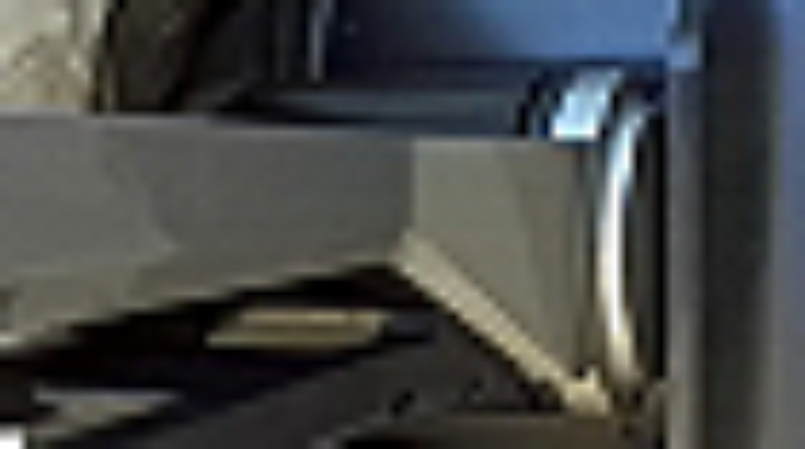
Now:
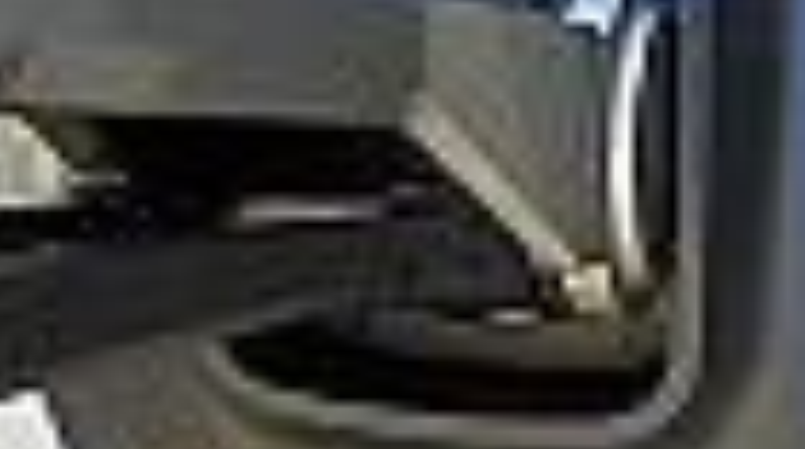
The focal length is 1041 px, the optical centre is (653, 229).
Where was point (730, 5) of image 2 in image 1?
[718, 99]
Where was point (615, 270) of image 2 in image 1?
[605, 374]
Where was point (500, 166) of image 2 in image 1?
[488, 291]
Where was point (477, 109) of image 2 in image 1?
[464, 239]
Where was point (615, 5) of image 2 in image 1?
[603, 108]
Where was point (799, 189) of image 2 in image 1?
[789, 279]
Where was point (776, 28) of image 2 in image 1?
[762, 119]
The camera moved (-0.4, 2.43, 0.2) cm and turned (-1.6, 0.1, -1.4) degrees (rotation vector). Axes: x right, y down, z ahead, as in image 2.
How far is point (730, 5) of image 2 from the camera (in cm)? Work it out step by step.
Match in image 1: (718, 99)
Lens distortion: small
Without the rotation = (718, 99) rotated by (1.6, -0.1, 1.4) degrees = (720, 71)
Shift in y = 71 - 5 = 66 px
Pixels from centre = 71 - 229 = -158 px
Depth = (focal length × move down - pixels from centre × move ahead) / shift = (1041 × 2.43 - (-158) × 0.2) / 66 = (2529.63 - (-31.6)) / 66 = 2561.23 / 66 = 38.8 cm
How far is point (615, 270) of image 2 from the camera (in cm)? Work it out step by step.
Match in image 1: (605, 374)
Lens distortion: small
Without the rotation = (605, 374) rotated by (1.6, -0.1, 1.4) degrees = (600, 343)
Shift in y = 343 - 270 = 73 px
Pixels from centre = 343 - 229 = 114 px
Depth = (focal length × move down - pixels from centre × move ahead) / shift = (1041 × 2.43 - 114 × 0.2) / 73 = (2529.63 - 22.8) / 73 = 2506.83 / 73 = 34.3 cm
